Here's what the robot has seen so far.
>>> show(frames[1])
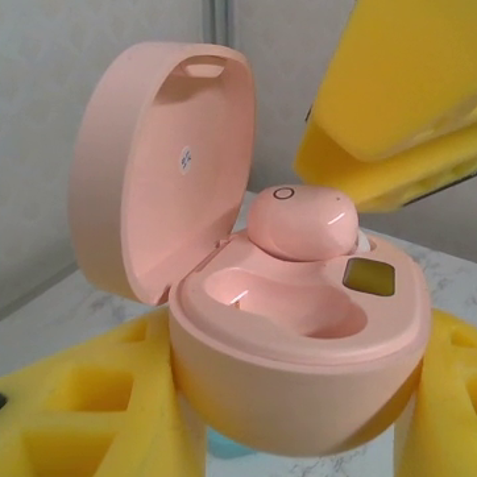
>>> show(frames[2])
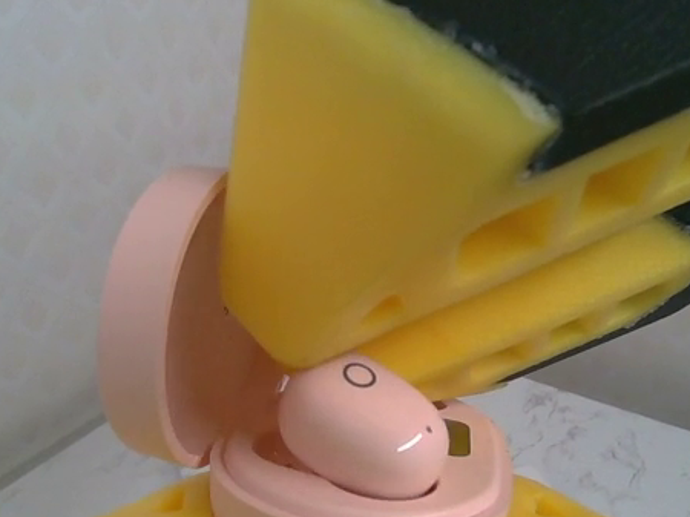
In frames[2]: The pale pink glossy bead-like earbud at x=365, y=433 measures 1.4 cm across.
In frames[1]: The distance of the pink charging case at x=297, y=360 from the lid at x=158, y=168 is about 4.1 cm.
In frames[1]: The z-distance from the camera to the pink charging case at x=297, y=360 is 6.9 cm.
